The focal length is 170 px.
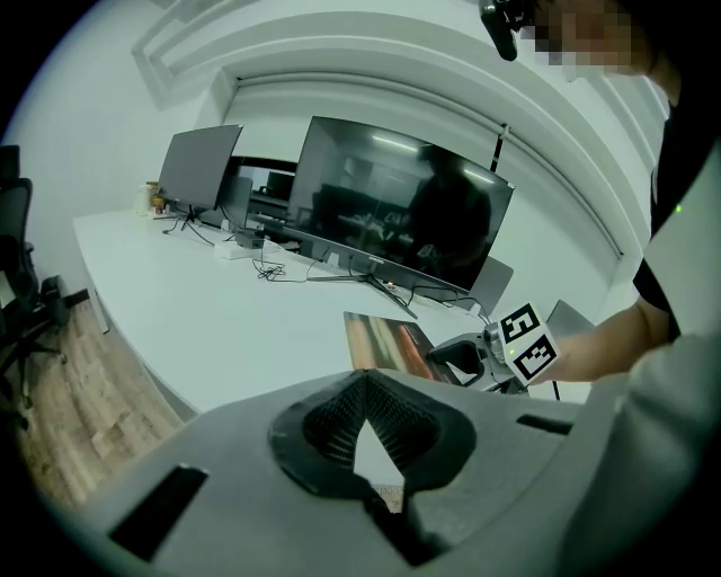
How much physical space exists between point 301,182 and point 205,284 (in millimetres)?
371

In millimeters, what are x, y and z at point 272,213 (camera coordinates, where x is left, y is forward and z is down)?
(557, 937, -458)

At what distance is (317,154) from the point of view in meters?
0.403

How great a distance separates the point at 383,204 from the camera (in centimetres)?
43.3

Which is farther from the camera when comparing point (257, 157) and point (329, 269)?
point (257, 157)

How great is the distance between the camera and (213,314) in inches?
9.08

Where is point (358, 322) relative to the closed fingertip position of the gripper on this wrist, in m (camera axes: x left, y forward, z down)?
(0.014, 0.250, 0.023)

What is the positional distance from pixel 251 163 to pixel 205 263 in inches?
35.53

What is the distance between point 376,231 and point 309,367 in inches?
14.97

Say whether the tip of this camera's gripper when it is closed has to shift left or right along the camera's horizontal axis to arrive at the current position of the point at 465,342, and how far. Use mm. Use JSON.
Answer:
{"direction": "right", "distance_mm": 180}

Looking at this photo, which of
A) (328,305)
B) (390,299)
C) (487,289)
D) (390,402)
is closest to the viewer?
(390,402)

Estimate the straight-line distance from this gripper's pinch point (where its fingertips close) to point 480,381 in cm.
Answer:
19.0

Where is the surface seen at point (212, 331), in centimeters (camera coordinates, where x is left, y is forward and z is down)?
(22.4, 20.2, 6.7)

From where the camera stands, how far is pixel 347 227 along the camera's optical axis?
0.468 meters

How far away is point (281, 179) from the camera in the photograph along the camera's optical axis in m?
0.855

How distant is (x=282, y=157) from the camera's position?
30.87 inches

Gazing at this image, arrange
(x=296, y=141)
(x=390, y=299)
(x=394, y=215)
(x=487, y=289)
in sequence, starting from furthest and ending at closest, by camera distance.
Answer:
(x=296, y=141) > (x=487, y=289) > (x=390, y=299) > (x=394, y=215)

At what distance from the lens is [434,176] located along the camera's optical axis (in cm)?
38.7

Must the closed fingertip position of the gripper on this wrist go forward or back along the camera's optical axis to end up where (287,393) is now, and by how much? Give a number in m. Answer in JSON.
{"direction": "back", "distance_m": 0.039}

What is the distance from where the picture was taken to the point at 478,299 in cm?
63.0

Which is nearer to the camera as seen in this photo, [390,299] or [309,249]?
[390,299]

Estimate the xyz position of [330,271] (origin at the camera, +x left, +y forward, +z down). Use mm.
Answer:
(112, 602, -58)

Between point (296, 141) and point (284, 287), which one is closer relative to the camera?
point (284, 287)

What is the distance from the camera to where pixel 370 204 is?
0.437 m

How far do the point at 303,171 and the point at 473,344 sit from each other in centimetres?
59.1

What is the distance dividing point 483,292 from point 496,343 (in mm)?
517

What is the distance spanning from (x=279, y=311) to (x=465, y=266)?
50.3 centimetres
